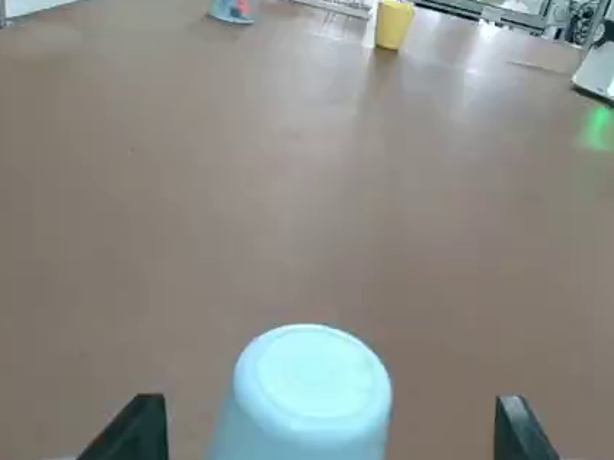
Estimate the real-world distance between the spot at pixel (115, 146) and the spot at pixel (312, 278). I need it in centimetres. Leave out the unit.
23.6
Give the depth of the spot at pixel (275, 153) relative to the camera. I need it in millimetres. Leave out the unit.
563
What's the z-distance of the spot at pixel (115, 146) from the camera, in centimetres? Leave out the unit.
51.5
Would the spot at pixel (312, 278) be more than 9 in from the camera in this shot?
Yes
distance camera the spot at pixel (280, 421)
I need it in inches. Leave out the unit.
7.2
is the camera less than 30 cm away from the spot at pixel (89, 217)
No
